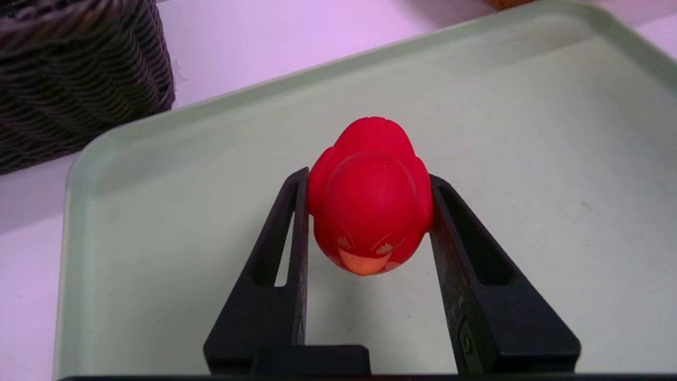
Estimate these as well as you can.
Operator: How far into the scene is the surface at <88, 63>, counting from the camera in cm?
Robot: approximately 16.4 centimeters
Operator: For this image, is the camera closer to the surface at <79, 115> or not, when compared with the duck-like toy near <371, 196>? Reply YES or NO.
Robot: NO
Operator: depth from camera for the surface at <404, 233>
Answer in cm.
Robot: approximately 10.5 centimeters
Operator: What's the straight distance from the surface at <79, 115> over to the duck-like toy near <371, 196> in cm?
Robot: approximately 19.6 centimeters
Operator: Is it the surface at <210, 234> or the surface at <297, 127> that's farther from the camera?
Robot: the surface at <297, 127>
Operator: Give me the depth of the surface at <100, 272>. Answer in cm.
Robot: approximately 18.5 centimeters
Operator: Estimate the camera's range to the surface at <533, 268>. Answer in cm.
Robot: approximately 16.9 centimeters
